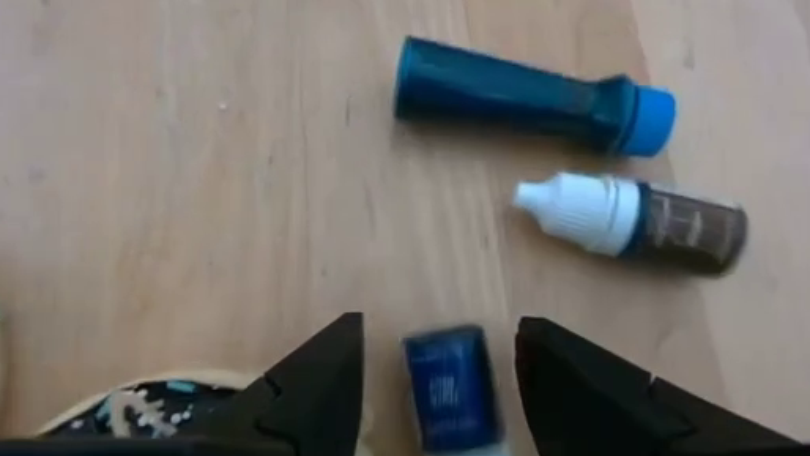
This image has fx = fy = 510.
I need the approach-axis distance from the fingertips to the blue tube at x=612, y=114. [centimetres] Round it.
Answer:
2
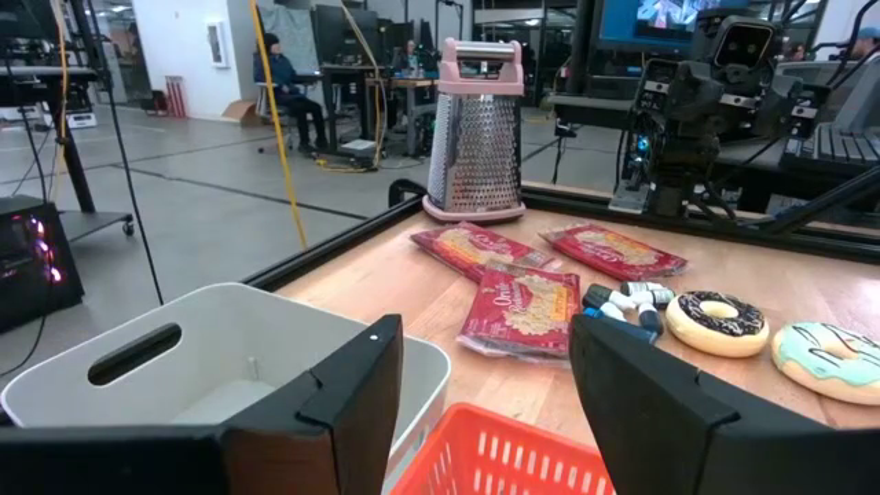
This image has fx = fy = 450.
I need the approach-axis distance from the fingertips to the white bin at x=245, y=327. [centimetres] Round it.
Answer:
18
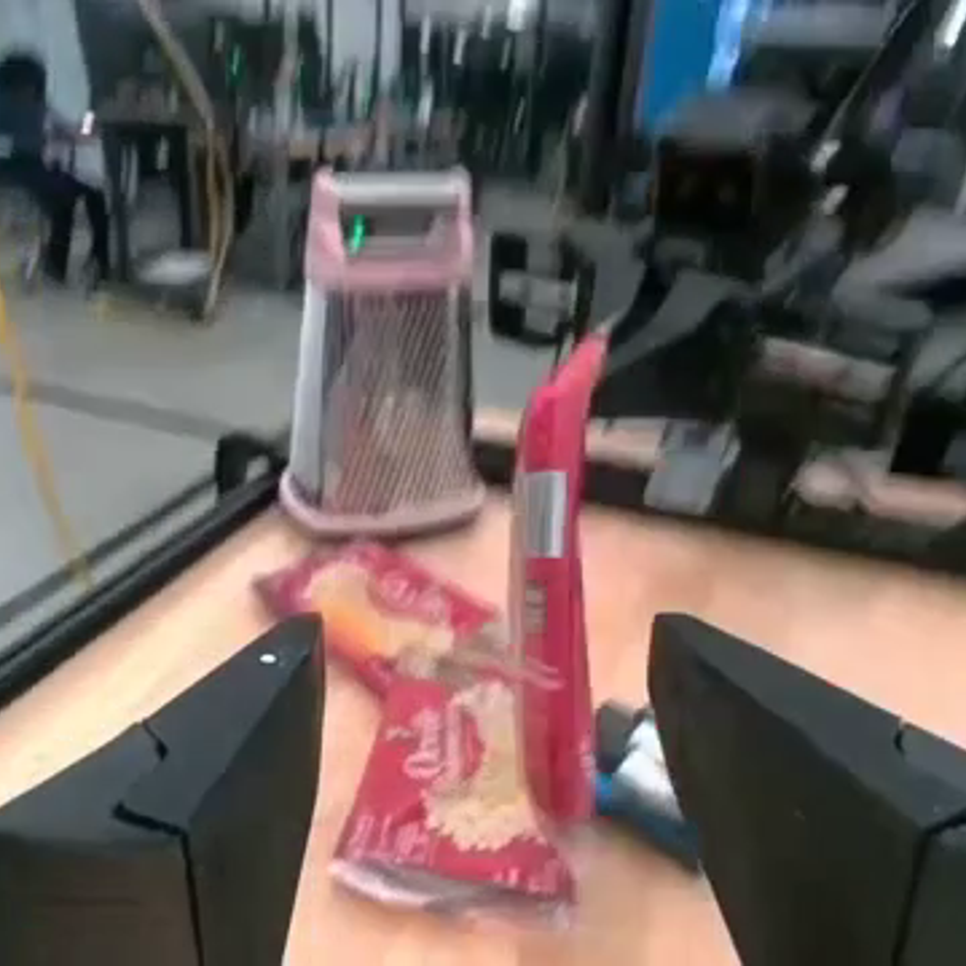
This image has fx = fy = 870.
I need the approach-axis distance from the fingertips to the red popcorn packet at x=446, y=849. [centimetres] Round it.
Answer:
20
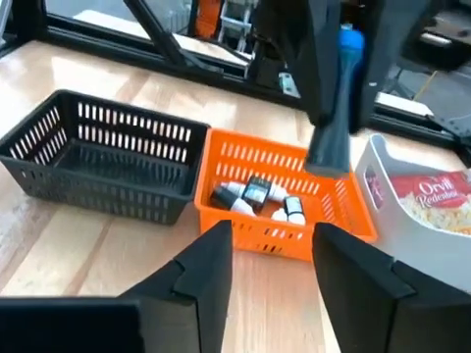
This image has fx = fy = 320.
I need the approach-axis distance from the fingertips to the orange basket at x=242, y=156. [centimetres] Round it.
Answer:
22
